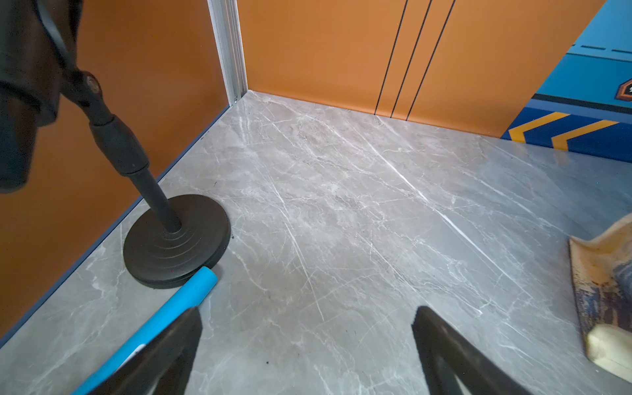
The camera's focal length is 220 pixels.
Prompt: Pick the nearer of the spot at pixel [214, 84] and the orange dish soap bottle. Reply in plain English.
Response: This photo doesn't show any orange dish soap bottle.

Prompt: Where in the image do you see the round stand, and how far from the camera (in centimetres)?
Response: [178, 242], 24.3 cm

